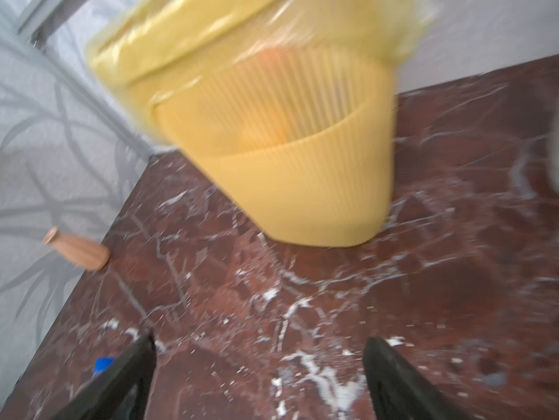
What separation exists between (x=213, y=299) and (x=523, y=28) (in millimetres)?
593

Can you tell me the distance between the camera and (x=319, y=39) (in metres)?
0.12

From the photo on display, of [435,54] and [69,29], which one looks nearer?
[435,54]

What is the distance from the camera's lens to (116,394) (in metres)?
0.06

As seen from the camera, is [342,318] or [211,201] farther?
[211,201]

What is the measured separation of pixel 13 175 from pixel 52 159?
90 millimetres

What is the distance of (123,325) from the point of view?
41.7 cm

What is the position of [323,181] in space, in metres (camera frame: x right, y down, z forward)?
(0.038, -0.024, 0.217)

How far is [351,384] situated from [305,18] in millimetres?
299

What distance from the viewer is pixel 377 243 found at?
1.063ft

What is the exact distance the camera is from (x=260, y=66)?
5.15 inches

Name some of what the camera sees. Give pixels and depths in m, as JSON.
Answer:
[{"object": "bin", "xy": [292, 145], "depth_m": 0.182}, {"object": "liner", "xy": [184, 47], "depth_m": 0.123}]

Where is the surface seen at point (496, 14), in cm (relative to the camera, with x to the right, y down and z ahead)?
(30.6, -26.0, 37.2)

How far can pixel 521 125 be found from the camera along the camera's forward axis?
0.34 meters

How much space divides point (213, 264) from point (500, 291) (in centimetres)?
37.1

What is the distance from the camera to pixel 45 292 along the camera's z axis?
553 mm

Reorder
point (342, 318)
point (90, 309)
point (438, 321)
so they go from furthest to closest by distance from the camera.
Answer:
point (90, 309) > point (342, 318) > point (438, 321)

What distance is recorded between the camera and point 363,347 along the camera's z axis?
269mm
